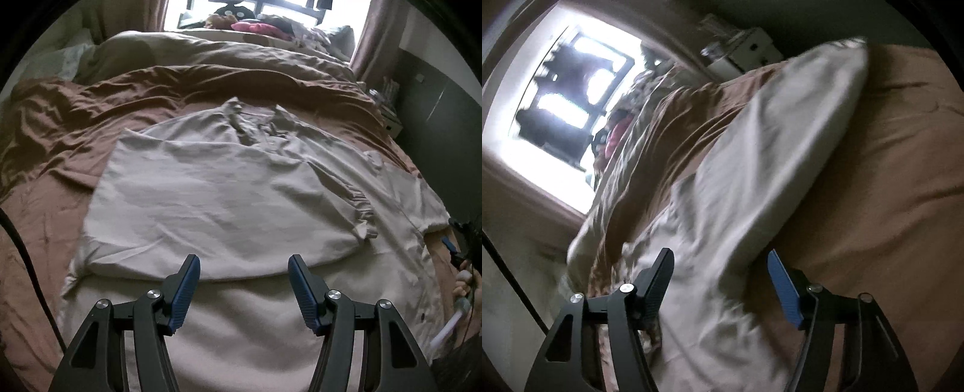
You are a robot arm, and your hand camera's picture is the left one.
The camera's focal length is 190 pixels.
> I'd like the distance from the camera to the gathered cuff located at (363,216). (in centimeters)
Depth: 26.2 centimeters.
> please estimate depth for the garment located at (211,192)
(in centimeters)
26.9 centimeters or so.
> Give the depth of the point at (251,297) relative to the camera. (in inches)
Somewhere near 7.5 inches.
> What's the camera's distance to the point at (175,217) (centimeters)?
Close to 23.7 centimeters.
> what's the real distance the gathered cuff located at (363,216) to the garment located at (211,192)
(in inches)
Close to 9.8 inches.
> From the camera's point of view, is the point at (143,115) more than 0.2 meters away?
Yes.
